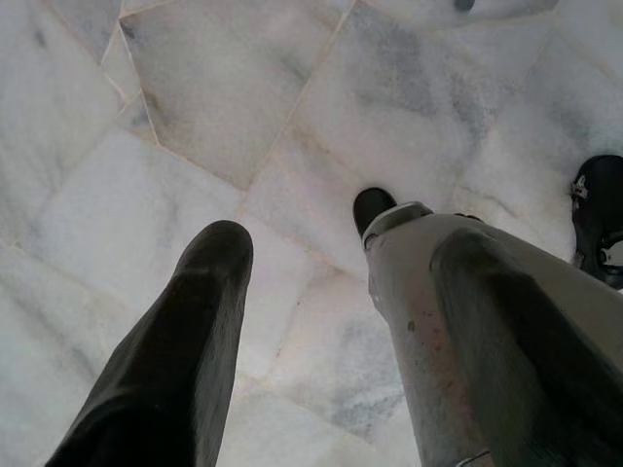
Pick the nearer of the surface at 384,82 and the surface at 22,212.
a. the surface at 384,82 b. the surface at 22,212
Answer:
a
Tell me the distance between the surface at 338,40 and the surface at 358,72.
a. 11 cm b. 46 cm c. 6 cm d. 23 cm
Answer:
c
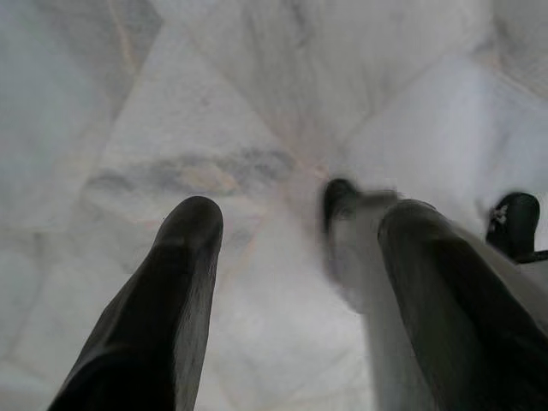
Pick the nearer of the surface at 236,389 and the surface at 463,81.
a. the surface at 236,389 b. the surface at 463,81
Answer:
b
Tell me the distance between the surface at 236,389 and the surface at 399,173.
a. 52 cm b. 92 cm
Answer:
a
